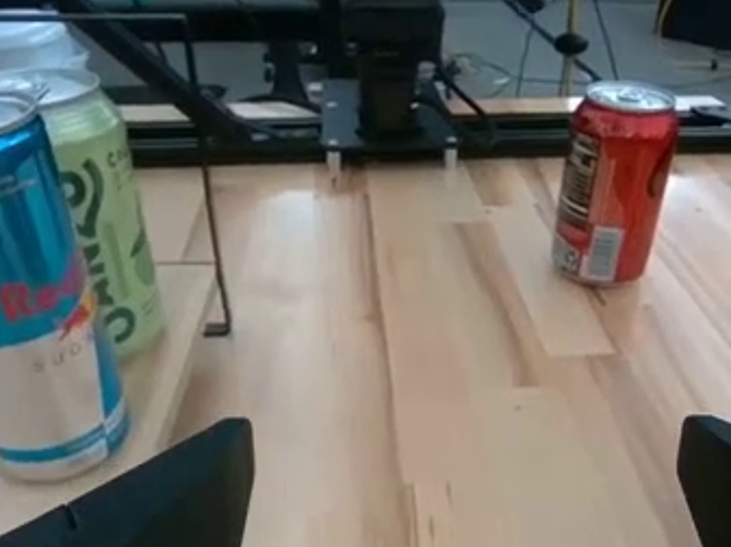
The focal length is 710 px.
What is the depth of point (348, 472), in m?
0.334
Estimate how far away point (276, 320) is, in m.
0.439
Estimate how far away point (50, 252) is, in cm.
22.6
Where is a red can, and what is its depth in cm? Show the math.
Pixel: (623, 129)
Opposite edges: (601, 283), (631, 83)
Size in pixels = sqrt((631 - 601)^2 + (283 - 83)^2) = 202 px
Physical size: about 12.6 cm
Depth = focal length * physical size / size in pixels = 710 * 12.6 / 202 = 44.3 cm
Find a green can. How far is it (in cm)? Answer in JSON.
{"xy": [83, 120], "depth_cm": 26.7}
